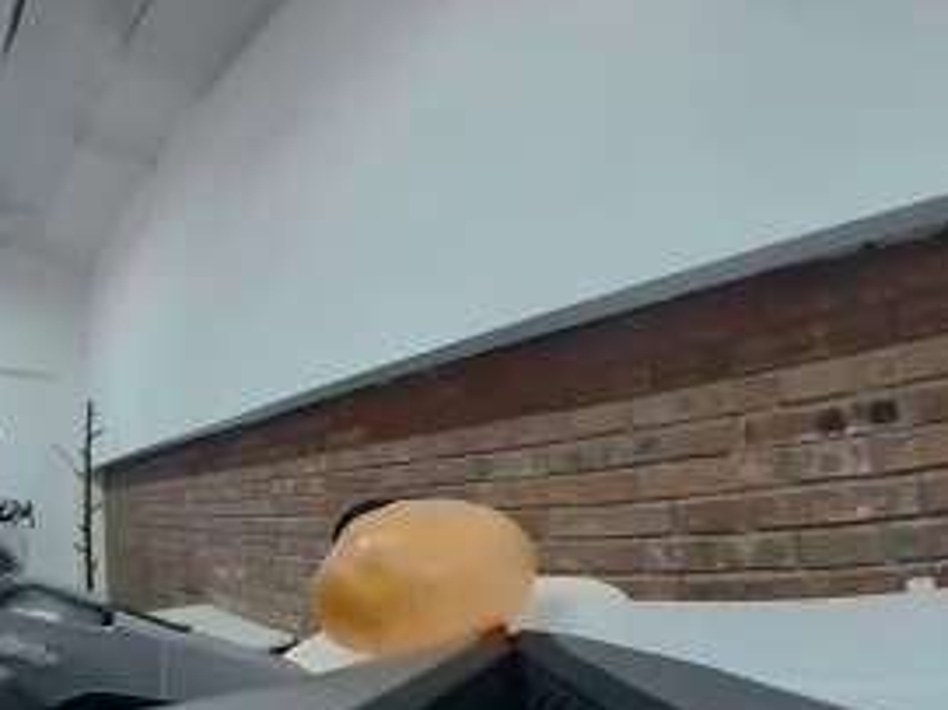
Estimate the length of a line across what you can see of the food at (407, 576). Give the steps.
Real size ≈ 9.1 cm
Edges: (314, 585), (537, 565)
Size in pixels = √((537 - 314)² + (585 - 565)²) = 224 px
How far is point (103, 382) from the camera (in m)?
2.893
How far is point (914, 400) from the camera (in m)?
0.613
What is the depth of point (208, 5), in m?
1.724
